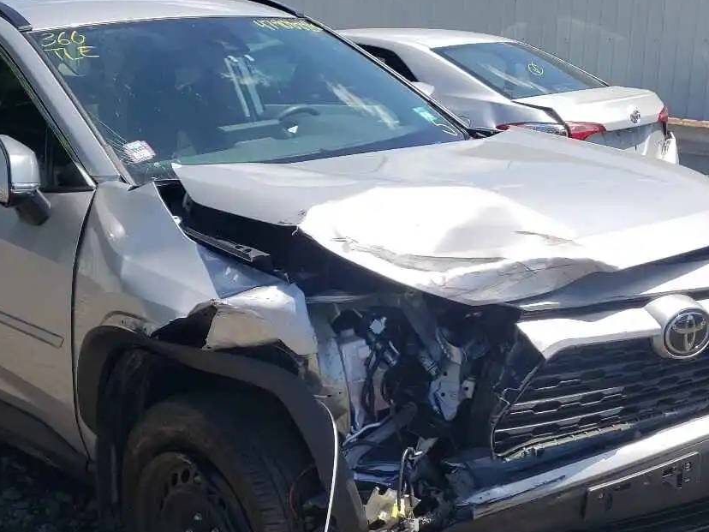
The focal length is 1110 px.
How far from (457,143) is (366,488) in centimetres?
175

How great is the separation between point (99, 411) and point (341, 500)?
101cm

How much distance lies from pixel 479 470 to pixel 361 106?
192 centimetres

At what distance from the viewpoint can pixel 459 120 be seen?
466 centimetres

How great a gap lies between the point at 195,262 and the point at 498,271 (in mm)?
868

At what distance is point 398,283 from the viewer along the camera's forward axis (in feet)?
9.53

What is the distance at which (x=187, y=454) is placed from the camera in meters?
3.20

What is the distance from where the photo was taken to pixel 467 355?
2989 mm

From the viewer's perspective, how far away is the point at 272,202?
3.18 m

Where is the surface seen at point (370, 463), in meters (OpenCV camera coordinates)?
(0.04, 0.53, 2.99)

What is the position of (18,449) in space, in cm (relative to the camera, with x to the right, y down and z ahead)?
(-128, 70, 414)

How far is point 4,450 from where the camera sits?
4.84 m

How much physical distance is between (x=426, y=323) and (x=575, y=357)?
0.41 meters

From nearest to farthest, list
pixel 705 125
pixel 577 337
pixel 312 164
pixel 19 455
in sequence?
pixel 577 337 → pixel 312 164 → pixel 19 455 → pixel 705 125

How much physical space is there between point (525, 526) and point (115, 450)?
4.40 feet

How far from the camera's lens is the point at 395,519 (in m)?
2.86

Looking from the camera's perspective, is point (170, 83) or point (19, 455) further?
point (19, 455)

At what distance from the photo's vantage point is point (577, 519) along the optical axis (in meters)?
2.99

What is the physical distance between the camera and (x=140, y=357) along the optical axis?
336 centimetres

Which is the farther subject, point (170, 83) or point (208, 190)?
point (170, 83)

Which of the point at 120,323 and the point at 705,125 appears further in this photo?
the point at 705,125

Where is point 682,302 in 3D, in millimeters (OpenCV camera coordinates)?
(899, 103, 3136)

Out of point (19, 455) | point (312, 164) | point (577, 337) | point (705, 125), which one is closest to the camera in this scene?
point (577, 337)
